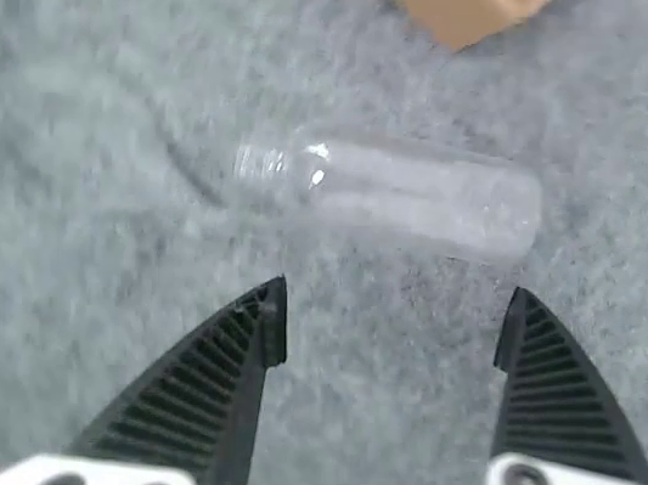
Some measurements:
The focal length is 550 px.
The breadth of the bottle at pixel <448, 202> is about 0.044 metres.
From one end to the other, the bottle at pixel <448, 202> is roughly 0.143 metres.
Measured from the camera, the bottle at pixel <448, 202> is 0.238 metres away.
